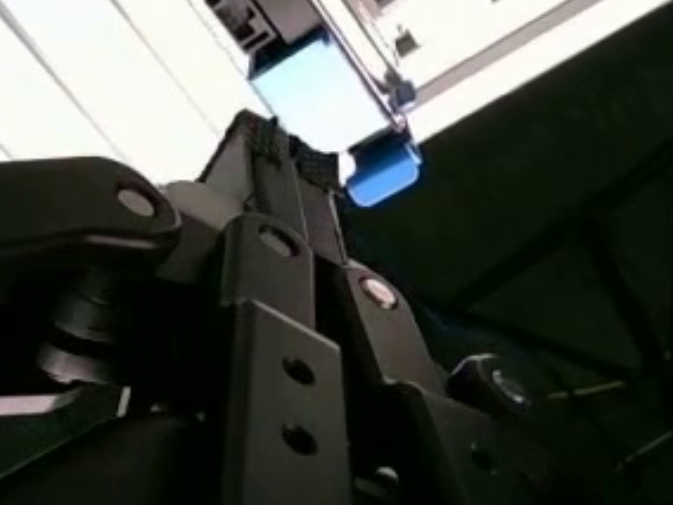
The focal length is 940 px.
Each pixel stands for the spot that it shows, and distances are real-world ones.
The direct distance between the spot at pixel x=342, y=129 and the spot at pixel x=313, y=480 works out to 14.1 centimetres.
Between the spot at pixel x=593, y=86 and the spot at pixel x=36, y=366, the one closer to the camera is the spot at pixel x=36, y=366.
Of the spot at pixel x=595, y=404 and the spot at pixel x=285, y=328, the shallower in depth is the spot at pixel x=285, y=328.
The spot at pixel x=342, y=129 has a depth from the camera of 21.3 centimetres.
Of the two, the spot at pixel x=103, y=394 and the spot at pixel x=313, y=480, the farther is the spot at pixel x=103, y=394.
